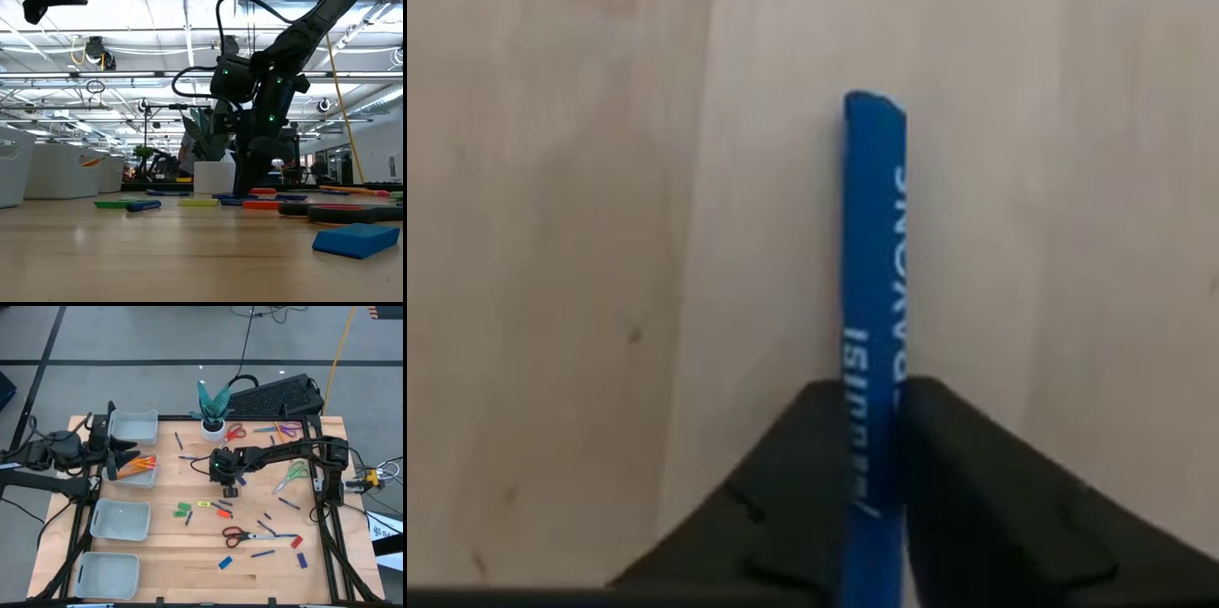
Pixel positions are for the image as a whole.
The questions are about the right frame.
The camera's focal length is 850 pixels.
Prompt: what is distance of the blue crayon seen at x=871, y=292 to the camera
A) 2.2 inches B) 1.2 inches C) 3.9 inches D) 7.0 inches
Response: C

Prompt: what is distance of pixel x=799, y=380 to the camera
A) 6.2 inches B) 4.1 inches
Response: B

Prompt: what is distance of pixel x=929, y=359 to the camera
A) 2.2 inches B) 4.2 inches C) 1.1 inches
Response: B

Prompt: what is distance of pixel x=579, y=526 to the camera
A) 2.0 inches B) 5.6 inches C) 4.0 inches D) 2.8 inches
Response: C

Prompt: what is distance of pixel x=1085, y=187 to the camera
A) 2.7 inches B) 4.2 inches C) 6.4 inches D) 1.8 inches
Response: B

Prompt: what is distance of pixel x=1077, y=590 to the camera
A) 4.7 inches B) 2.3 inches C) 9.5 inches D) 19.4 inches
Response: B

